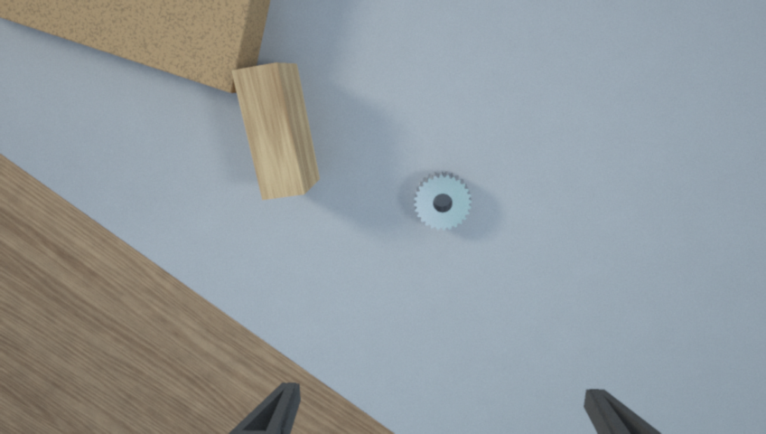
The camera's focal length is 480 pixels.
Query: Would moving the gripper 10 centimeters in its pointing direction leave it still before the surface at x=738, y=1?
Result: yep
Query: tcp to the block near x=277, y=128 along the approach axis, how far
Result: 20.9 centimeters
Query: Calculate the tool-frame translation, excluding approach, that aligns the gripper with the block near x=277, y=128.
Result: left by 9.6 centimeters, up by 4.4 centimeters
Query: Need the left-right offset of the surface at x=670, y=248 wrt the fingertips.
Result: right by 19.7 centimeters
Query: Is the gear near x=447, y=212 positioned to the left or right of the gripper in this frame?
Result: right
Query: pointing line of jaws within 4 centimeters of the surface at x=510, y=198
Result: nope
Query: how far forward must the claw go to be level with the surface at x=510, y=198
Result: 25.0 centimeters
